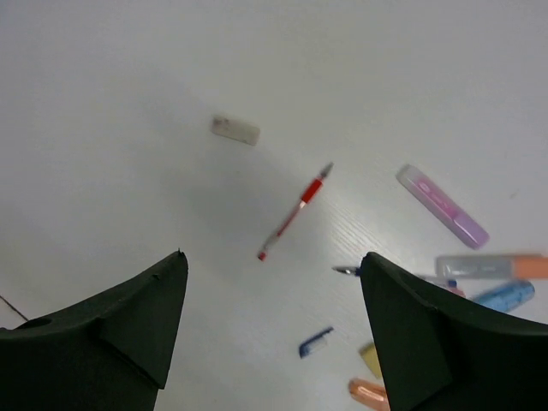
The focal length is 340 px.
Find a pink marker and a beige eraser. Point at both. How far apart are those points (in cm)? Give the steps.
Pink marker: at (463, 226), depth ~ 36.5 cm
Beige eraser: at (238, 130), depth ~ 38.8 cm
Offset in the image plane ~ 27.1 cm
Depth offset = 38.8 - 36.5 = 2.3 cm
Distance = sqrt(offset in the image plane**2 + depth offset**2) = sqrt(27.1**2 + 2.3**2) = 27.2 cm
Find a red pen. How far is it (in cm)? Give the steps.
Location: (312, 188)
Opposite edges: (259, 257), (332, 164)
Size in the image = sqrt((332 - 259)**2 + (257 - 164)**2) = 118 px
Actual size ~ 13.7 cm
Depth = focal length * actual size / size in the image = 340 * 13.7 / 118 = 39.5 cm
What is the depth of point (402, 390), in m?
0.102
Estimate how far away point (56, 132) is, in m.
0.412
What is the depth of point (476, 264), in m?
0.368
